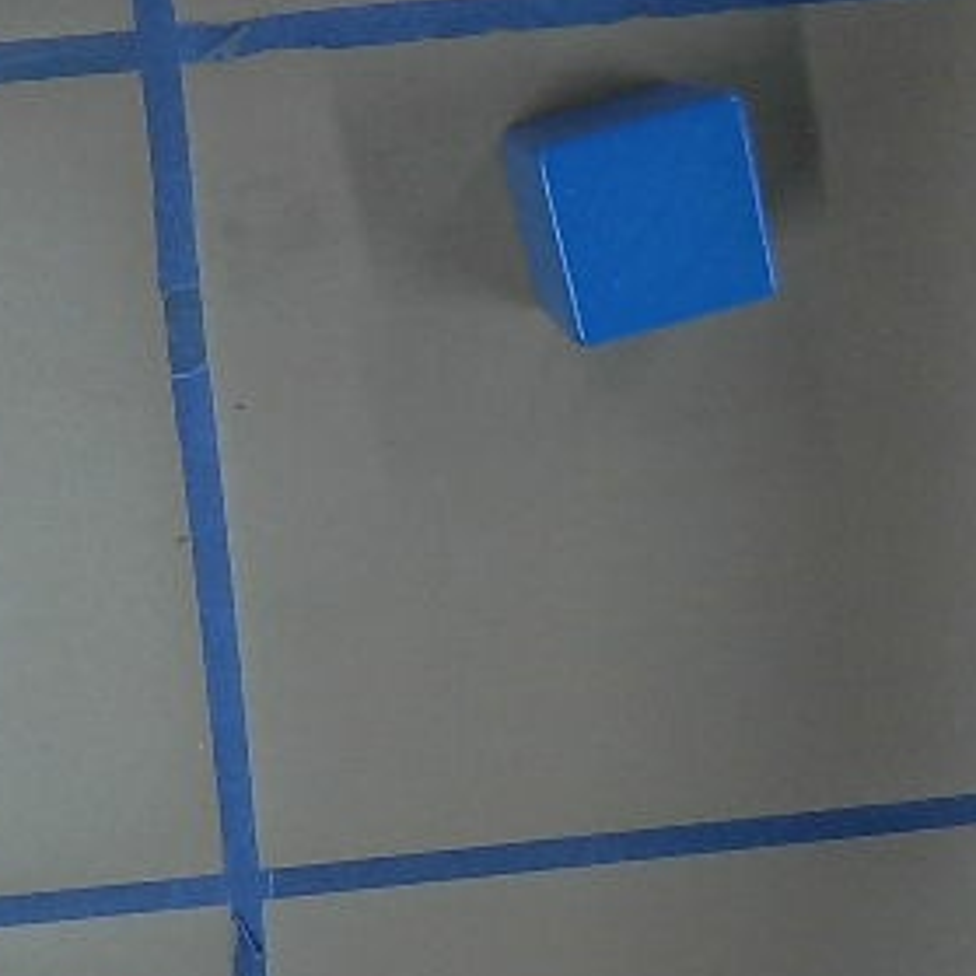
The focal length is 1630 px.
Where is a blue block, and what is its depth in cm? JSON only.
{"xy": [638, 187], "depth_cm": 37.6}
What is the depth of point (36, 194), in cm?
41.8
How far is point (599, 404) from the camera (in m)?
0.44
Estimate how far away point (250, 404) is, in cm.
43.7
